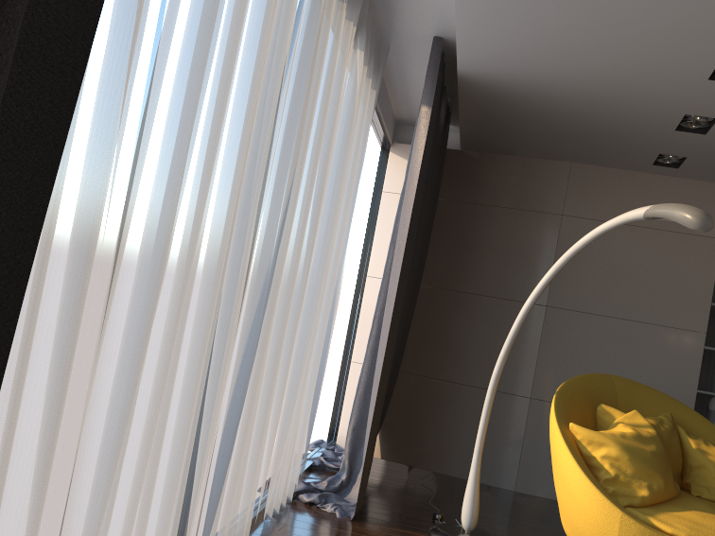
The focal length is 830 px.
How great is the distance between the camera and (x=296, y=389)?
4.07 meters

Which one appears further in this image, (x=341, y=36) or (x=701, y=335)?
(x=701, y=335)

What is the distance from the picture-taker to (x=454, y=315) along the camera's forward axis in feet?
21.0

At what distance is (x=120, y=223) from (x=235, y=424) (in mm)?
1351

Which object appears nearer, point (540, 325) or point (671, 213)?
point (671, 213)

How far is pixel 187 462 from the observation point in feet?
8.37

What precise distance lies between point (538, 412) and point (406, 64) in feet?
8.86

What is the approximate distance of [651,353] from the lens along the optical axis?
5.95 m

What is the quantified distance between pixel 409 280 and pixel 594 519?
2.10 metres

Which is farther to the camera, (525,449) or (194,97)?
(525,449)

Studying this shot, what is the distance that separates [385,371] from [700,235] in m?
3.07

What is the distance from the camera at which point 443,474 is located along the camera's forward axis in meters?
6.28

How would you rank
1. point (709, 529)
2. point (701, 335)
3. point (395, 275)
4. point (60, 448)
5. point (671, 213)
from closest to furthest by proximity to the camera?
point (60, 448), point (671, 213), point (709, 529), point (395, 275), point (701, 335)

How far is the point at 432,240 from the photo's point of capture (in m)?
6.53

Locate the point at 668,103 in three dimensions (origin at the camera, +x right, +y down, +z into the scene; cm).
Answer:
(167, -89, 440)

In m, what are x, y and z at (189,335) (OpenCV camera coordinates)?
(-0.48, 0.19, 2.41)

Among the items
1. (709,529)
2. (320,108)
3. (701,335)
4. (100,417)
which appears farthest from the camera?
(701,335)

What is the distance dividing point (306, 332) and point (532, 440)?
2.69 metres

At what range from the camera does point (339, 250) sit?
461 cm

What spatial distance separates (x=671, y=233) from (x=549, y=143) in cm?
118

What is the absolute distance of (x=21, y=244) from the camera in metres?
1.10

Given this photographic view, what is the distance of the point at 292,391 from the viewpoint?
406cm

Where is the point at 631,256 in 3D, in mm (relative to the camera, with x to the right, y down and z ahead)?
(2024, -84, 6045)
